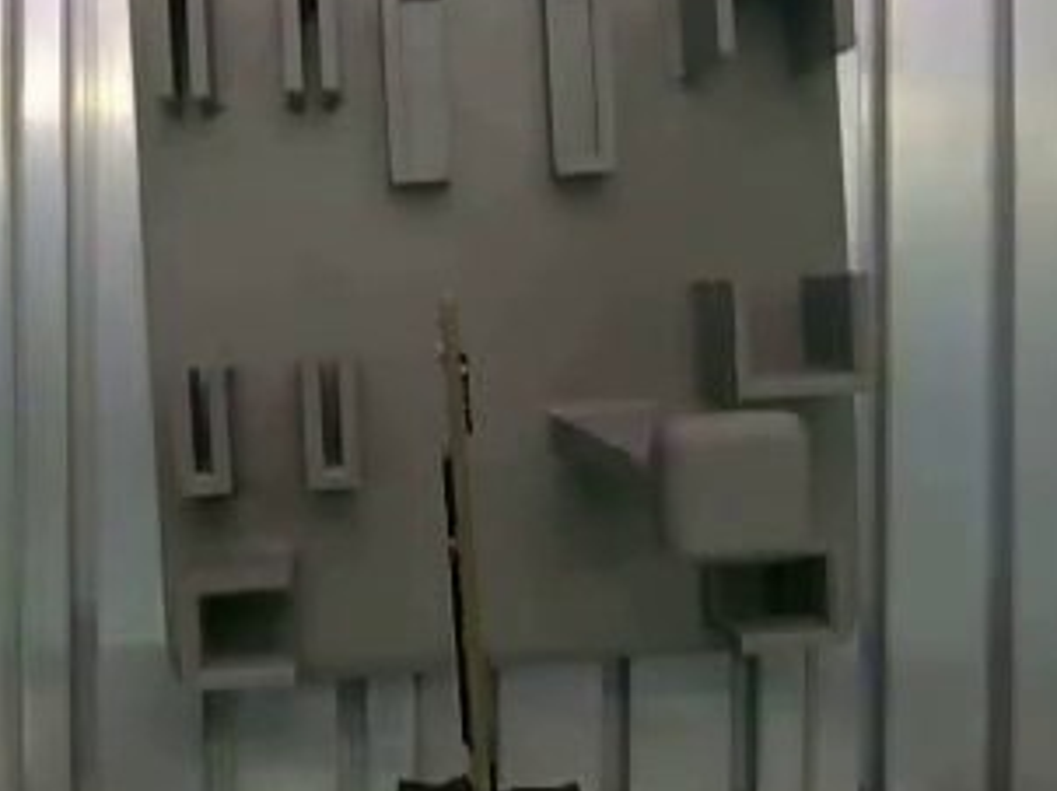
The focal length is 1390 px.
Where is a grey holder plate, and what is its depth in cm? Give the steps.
Position in the image: (572, 131)
Edges: (152, 318), (847, 275)
Apparent size = √((847 − 152)² + (318 − 275)²) = 696 px
Actual size ≈ 19.9 cm
Distance = focal length × actual size / apparent size = 1390 × 19.9 / 696 = 39.7 cm
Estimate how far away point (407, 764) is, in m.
0.415
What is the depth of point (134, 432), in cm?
41.0
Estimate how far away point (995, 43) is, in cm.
42.1
